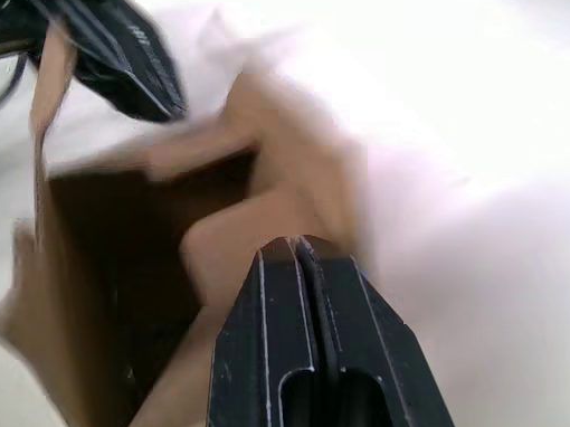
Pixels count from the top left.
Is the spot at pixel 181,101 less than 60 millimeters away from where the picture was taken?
no
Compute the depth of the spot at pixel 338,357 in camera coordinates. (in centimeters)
Close to 6.1 centimeters.
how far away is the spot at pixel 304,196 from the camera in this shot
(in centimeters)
That's 11.9 centimeters.
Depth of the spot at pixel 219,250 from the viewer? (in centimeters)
11.1 centimeters, roughly.
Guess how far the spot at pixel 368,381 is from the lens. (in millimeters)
About 59 millimeters.
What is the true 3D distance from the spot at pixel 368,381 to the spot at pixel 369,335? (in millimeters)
7 millimeters or so.
